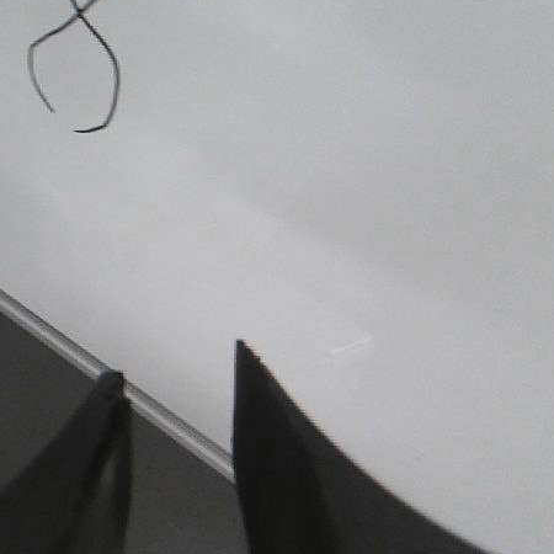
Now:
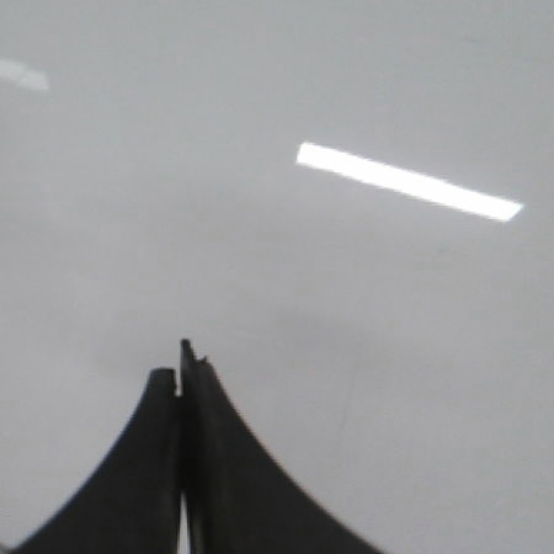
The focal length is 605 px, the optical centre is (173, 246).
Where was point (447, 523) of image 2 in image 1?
out of view
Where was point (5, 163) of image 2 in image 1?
[224, 73]
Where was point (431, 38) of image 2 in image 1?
out of view
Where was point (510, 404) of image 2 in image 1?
out of view
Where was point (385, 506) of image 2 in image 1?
out of view
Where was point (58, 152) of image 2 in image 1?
[285, 67]
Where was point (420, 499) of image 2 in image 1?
out of view
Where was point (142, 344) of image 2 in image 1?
[351, 290]
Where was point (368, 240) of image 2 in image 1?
out of view
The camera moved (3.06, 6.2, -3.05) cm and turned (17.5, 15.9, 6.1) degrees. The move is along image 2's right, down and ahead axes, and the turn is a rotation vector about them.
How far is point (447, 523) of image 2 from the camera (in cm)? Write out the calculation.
In image 1: out of view, so can't triangulate
Estimated depth ≈ 31.4 cm
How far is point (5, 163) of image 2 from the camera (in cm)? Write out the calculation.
In image 1: (224, 73)
Lens distortion: small
Corrected for the turn = (224, 73) rotated by (-17.5, -15.9, -6.1) degrees = (46, 266)
Shift in y = 266 - 163 = 103 px
Pixels from centre = 266 - 246 = 20 px
Depth = (focal length × move down - pixels from centre × move ahead) / shift = (605 × 6.2 - 20 × (-3.05)) / 103 = (3751 - (-61)) / 103 = 3812 / 103 = 37.0 cm
